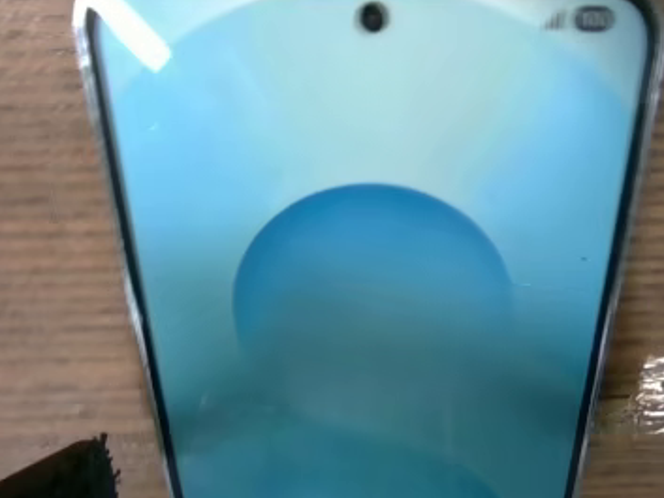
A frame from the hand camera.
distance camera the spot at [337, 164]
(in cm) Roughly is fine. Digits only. 8
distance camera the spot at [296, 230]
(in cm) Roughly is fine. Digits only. 9
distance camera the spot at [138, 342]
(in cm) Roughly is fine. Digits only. 10
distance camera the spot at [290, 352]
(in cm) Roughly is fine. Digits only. 10
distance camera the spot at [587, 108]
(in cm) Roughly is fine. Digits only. 8
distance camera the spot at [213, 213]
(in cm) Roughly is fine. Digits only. 9
